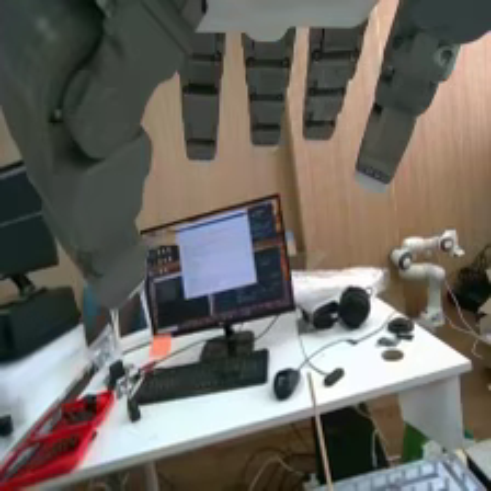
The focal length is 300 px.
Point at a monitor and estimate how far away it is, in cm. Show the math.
Location: (222, 268)
Endpoints: (148, 288), (287, 268)
Size in pixels = √((287 − 148)² + (288 − 268)²) = 140 px
Real size ≈ 52.6 cm
Depth = focal length × real size / size in pixels = 300 × 52.6 / 140 = 112.7 cm
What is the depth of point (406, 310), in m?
2.783
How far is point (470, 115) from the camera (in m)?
2.731
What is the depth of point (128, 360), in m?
1.269
